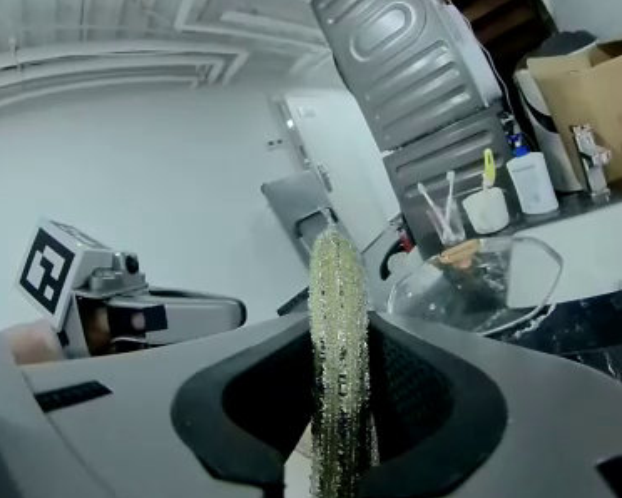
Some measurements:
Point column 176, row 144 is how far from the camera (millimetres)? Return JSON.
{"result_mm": 1868}
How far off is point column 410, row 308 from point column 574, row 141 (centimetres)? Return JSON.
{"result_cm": 53}
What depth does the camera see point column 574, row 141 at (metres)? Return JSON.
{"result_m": 0.34}
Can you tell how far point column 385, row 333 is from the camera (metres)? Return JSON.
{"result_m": 0.09}
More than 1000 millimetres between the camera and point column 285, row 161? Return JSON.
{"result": true}
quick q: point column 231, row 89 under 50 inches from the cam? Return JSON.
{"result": false}
